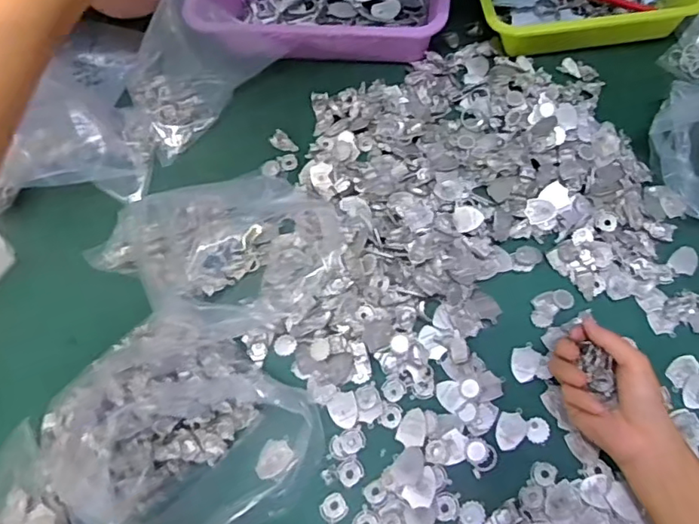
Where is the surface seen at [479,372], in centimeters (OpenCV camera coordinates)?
(12.0, 10.1, 52.5)

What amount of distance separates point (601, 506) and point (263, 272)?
0.375m

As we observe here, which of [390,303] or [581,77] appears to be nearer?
[390,303]

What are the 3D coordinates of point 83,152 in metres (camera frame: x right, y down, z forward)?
(-0.283, -0.122, 0.690)

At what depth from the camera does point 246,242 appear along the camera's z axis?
0.624 m

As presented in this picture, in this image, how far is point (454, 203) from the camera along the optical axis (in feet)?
1.964

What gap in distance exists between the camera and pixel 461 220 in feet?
1.900

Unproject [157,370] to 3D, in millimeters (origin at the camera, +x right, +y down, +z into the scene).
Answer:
(-157, 90, 535)

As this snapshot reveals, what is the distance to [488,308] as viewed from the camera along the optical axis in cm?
54.6

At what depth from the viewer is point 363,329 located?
0.549 meters

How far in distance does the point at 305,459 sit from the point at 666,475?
0.926 ft

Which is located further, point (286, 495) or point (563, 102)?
point (563, 102)

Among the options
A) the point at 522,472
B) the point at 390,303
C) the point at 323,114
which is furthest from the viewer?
the point at 323,114

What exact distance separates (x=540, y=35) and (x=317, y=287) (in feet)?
1.286

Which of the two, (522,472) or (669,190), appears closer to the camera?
(522,472)

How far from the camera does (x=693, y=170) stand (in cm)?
55.3

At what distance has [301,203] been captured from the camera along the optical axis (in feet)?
2.047

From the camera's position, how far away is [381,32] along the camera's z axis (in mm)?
671

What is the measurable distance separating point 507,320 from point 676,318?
0.533 ft

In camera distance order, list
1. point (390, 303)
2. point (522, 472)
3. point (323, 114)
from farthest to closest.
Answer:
point (323, 114) → point (390, 303) → point (522, 472)

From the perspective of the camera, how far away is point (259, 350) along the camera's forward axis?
0.574 meters

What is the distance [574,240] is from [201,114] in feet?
1.485

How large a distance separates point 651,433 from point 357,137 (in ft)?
1.418
